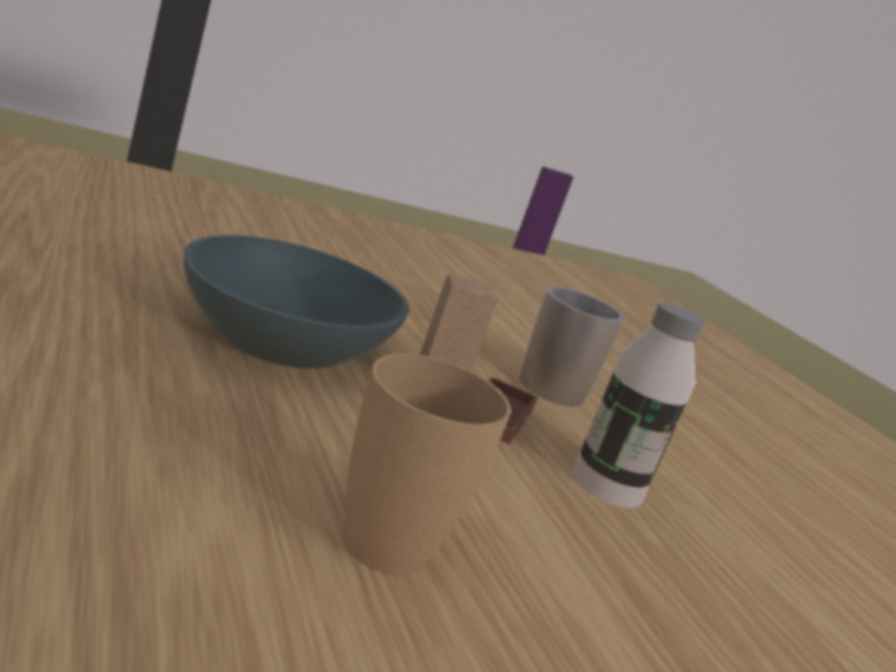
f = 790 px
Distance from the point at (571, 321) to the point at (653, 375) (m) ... 0.135 m
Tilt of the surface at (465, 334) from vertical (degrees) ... 0 degrees
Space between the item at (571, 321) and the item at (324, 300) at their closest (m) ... 0.111 m
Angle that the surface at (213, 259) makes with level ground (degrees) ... 63 degrees
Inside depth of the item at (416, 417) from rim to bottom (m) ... 0.085 m
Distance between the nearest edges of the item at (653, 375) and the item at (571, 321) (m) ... 0.083 m
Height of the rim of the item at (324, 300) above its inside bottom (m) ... 0.042 m
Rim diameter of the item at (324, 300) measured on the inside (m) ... 0.152 m
